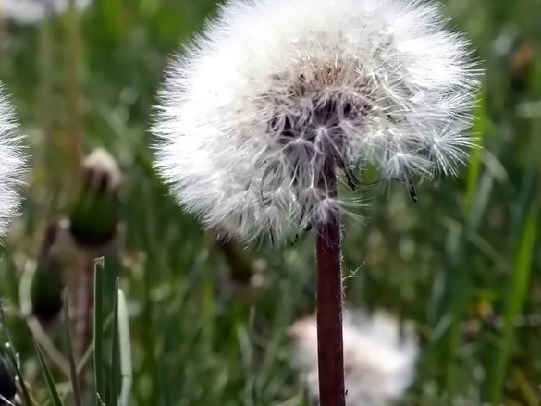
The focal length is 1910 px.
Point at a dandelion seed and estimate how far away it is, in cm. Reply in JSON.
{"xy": [311, 97], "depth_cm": 25.1}
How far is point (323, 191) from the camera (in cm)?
24.7
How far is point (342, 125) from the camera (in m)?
0.250
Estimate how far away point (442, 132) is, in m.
0.256
